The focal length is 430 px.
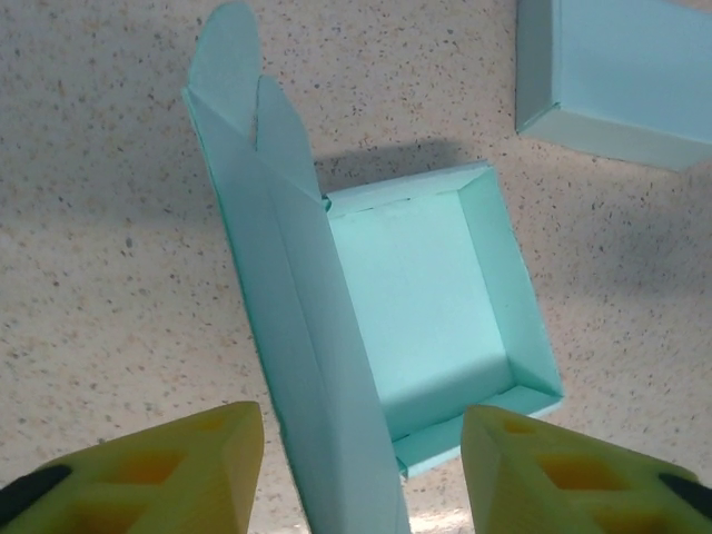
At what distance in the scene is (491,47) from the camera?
315mm

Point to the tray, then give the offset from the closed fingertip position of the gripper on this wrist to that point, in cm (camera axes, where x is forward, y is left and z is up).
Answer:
(635, 78), offset (19.8, -18.9, 16.2)

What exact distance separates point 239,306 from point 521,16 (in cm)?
29.0

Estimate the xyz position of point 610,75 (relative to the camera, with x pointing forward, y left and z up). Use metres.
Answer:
(0.286, -0.170, 0.128)

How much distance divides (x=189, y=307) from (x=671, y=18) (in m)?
0.380

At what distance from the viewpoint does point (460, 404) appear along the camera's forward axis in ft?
0.898

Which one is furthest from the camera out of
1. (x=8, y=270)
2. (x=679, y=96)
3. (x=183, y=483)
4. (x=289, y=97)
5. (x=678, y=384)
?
(x=678, y=384)

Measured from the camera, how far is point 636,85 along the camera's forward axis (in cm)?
29.0

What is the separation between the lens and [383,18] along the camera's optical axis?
295 mm

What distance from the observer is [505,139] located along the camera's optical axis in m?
0.308

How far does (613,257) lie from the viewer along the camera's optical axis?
12.58 inches

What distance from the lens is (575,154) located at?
32.2cm

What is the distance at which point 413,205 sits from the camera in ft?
0.927

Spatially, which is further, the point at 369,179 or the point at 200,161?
the point at 369,179

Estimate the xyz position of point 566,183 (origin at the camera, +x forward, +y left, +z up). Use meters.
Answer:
(0.317, -0.155, 0.061)

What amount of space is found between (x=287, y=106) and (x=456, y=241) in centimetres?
13.8

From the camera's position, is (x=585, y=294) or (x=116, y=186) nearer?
(x=116, y=186)
